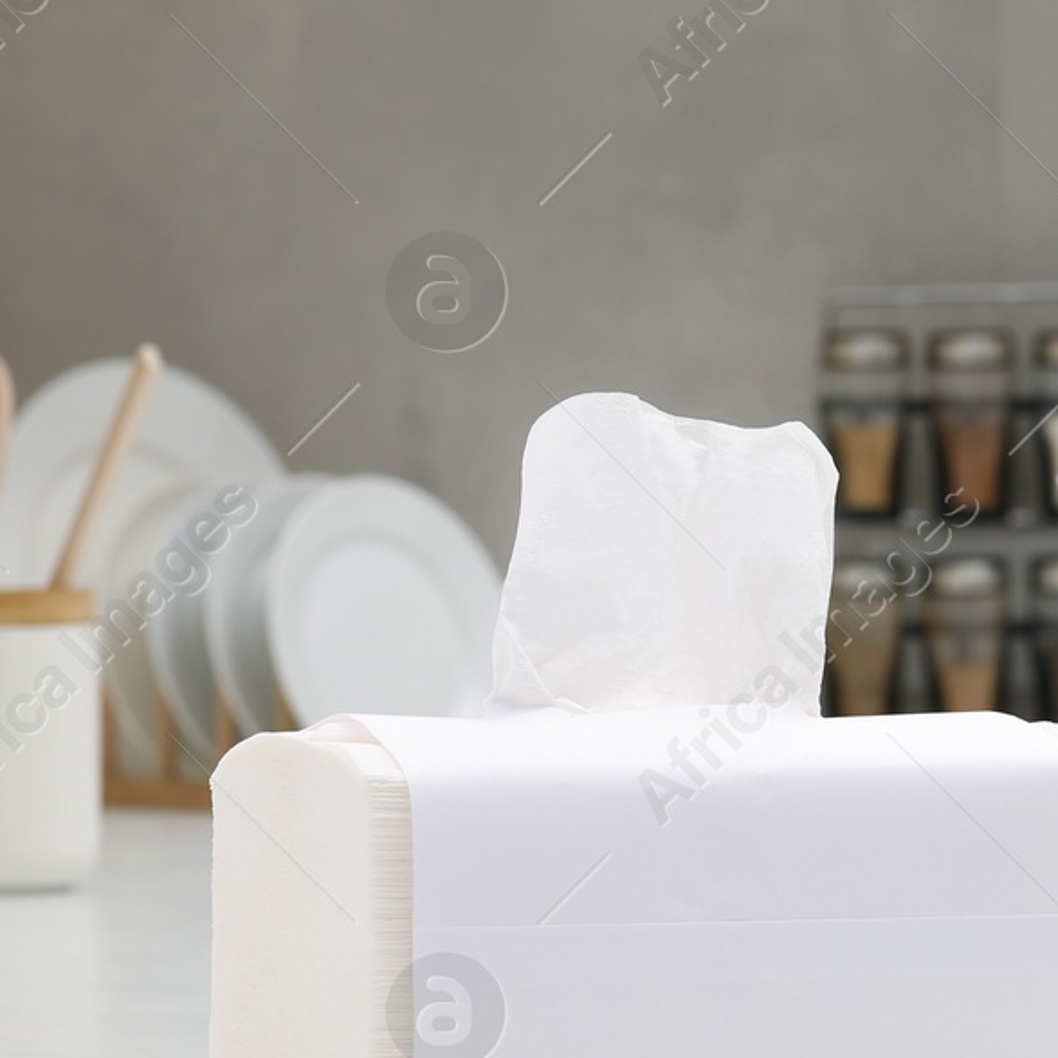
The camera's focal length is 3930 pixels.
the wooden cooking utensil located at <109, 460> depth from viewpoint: 167 cm
